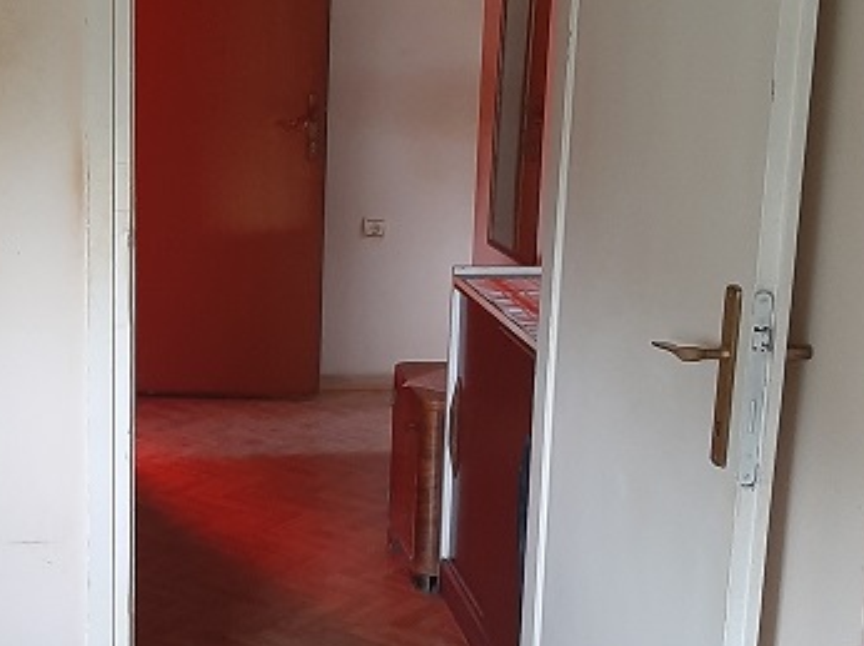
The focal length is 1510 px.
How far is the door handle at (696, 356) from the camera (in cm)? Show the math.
Opposite edges: (732, 283), (715, 467)
Physical size ≈ 23.3 cm
Size in the image = sqrt((732 - 715)^2 + (467 - 283)^2) = 185 px
Depth = focal length * physical size / size in the image = 1510 * 23.3 / 185 = 190.2 cm
